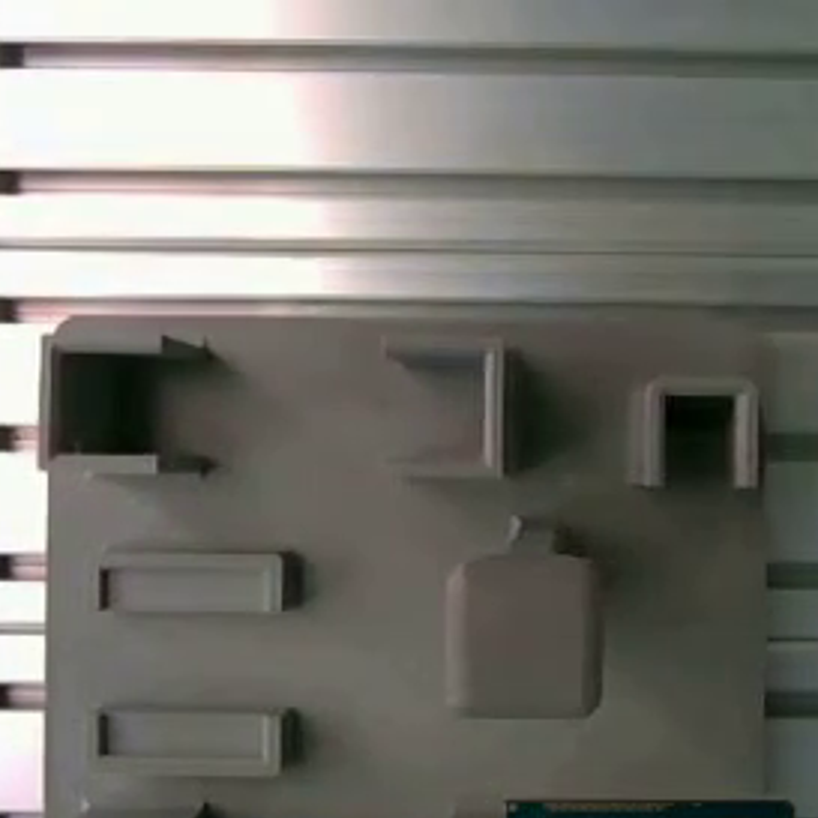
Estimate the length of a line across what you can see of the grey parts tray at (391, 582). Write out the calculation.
True size ≈ 21.7 cm
Edges: (50, 660), (763, 656)
Size in the image = √((763 − 50)² + (660 − 656)²) = 713 px
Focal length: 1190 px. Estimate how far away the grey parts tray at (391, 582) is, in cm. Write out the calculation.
Distance = focal length × true size ÷ size in the image = 1190 × 21.7 ÷ 713 = 36.2 cm
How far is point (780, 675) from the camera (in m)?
0.368
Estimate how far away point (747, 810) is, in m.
0.155
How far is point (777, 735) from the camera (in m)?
0.367
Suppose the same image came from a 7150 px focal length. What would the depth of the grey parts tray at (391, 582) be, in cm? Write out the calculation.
Distance = focal length × true size ÷ size in the image = 7150 × 21.7 ÷ 713 = 217.6 cm
